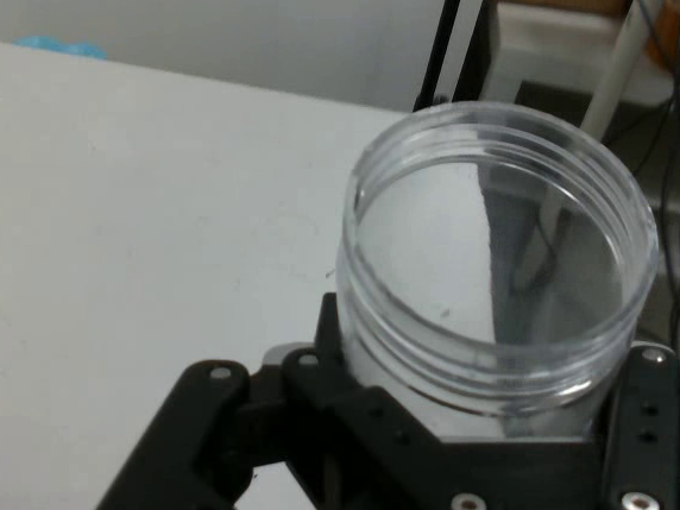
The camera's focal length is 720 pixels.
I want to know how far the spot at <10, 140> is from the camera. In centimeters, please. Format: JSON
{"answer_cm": 65.6}
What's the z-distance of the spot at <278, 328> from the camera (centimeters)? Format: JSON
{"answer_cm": 55.6}
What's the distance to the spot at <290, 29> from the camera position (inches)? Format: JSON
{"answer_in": 43.3}
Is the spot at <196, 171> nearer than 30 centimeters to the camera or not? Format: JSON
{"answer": false}
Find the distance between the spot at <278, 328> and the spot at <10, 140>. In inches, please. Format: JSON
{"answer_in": 12.4}
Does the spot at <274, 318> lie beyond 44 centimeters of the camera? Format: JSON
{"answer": true}
